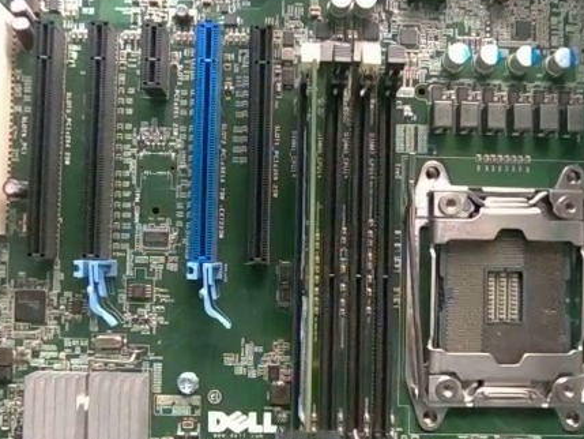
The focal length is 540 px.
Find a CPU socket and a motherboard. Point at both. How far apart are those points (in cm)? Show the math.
CPU socket: at (512, 285), depth ≈ 20.9 cm
Motherboard: at (177, 323), depth ≈ 20.7 cm
Offset in the image plane ≈ 13.1 cm
Depth offset = 20.9 - 20.7 = 0.2 cm
Distance = √(offset in the image plane² + depth offset²) = √(13.1² + 0.2²) = 13.1 cm
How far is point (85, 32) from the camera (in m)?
0.210
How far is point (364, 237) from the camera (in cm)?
20.7
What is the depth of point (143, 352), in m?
0.205
